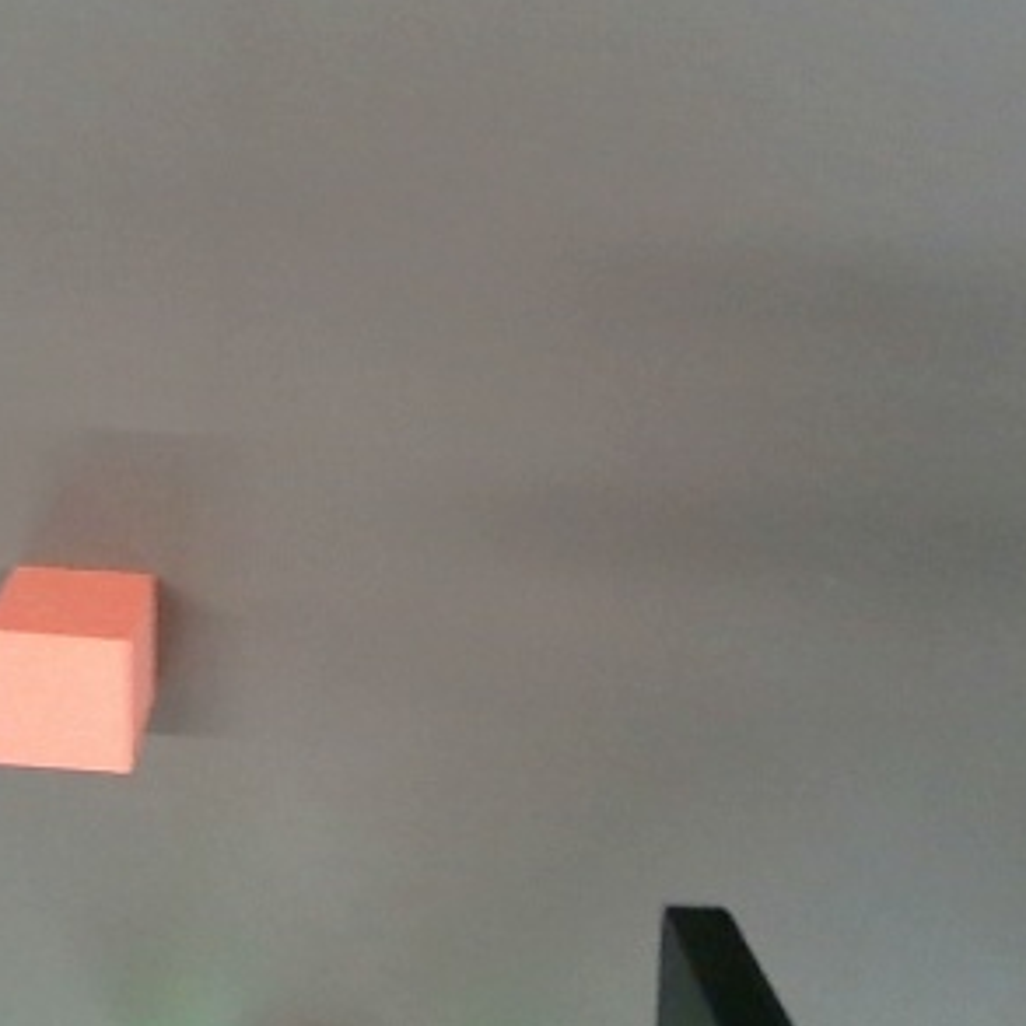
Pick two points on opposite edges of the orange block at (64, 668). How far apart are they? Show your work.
Real size: about 8.1 cm
Edges: (59, 769), (69, 573)
Size in pixels = sqrt((69 - 59)^2 + (769 - 573)^2) = 196 px
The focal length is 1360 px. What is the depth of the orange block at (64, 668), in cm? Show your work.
Depth = focal length * real size / size in pixels = 1360 * 8.1 / 196 = 56.2 cm
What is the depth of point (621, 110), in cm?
51.4
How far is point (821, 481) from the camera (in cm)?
57.0
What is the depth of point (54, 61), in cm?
50.9
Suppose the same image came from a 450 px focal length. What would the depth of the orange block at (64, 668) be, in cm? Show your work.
Depth = focal length * real size / size in pixels = 450 * 8.1 / 196 = 18.6 cm
